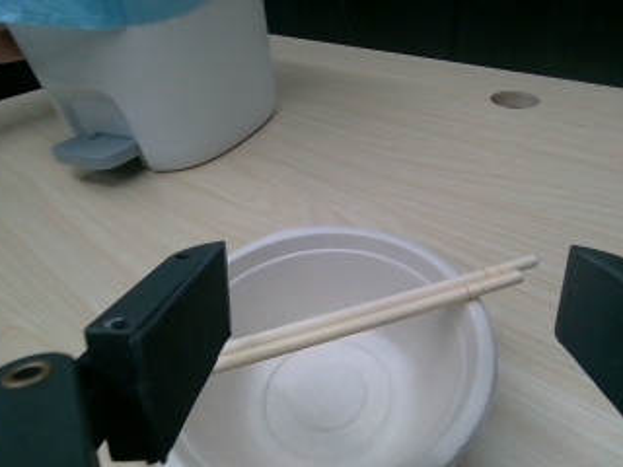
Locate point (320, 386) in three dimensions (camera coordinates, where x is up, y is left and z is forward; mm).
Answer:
(-69, -4, 192)

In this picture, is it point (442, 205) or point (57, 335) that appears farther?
point (442, 205)

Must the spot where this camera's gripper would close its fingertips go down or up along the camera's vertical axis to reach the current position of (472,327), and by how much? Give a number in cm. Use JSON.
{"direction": "down", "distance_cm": 2.9}

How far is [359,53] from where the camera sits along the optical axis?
1.968 ft

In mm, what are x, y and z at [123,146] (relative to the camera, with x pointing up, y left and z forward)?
(68, 146, 346)

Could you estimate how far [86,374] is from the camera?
0.067 meters

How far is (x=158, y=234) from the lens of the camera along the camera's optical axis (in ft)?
1.001

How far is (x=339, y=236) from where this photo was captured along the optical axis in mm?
207

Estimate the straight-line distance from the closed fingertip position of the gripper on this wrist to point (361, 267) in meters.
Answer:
0.096

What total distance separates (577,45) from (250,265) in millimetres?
2321

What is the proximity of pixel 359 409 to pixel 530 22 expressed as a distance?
2.333m

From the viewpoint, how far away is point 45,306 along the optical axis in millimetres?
261

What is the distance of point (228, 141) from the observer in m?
0.383

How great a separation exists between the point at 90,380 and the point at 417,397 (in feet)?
0.464

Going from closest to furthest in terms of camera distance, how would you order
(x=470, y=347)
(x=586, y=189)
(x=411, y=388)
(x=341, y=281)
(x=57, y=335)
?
(x=470, y=347) < (x=411, y=388) < (x=341, y=281) < (x=57, y=335) < (x=586, y=189)

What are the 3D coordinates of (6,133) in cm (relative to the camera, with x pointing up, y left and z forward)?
(11.0, 33.0, 49.3)

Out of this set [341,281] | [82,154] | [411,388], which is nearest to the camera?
[411,388]

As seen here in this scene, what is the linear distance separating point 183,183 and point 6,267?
0.130m

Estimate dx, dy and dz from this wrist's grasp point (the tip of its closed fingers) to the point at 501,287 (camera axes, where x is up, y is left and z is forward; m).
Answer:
(-0.015, -0.056, 0.052)

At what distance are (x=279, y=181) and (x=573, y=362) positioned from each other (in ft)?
0.776

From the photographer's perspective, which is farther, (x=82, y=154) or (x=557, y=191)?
(x=82, y=154)

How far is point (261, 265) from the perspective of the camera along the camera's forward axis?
0.209 meters

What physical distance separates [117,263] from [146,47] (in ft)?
0.488

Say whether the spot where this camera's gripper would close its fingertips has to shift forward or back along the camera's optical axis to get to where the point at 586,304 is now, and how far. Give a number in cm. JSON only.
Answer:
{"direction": "back", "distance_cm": 2.6}

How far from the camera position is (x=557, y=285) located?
219 millimetres

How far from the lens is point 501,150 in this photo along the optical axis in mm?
339

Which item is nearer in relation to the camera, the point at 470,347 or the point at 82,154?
the point at 470,347
